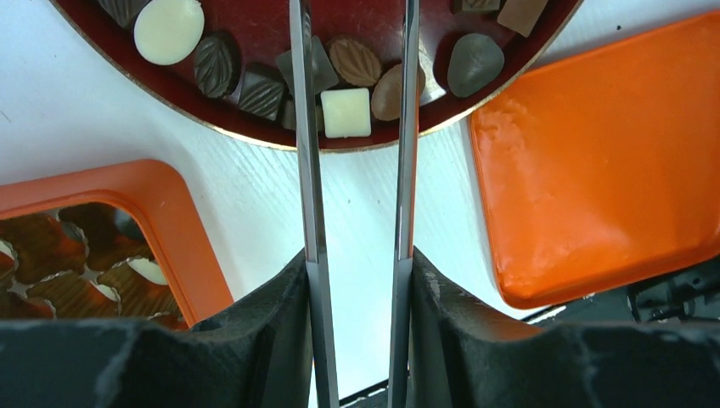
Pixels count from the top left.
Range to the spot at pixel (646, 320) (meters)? 0.316 m
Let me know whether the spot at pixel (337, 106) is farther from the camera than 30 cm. no
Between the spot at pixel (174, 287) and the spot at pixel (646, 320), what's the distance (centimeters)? 37.3 cm
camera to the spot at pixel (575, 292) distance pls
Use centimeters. 29.8 cm
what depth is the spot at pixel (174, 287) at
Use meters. 0.209 m
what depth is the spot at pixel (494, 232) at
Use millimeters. 272 mm
